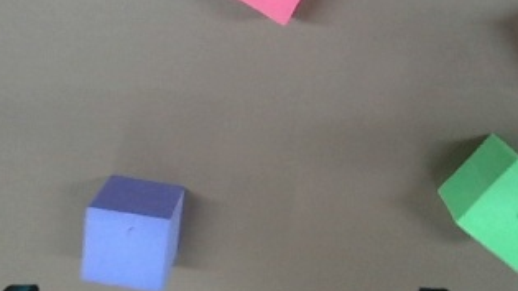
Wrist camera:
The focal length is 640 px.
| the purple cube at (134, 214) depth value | 17.8 inches |
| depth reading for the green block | 17.1 inches |
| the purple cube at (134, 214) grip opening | 2.6 inches |
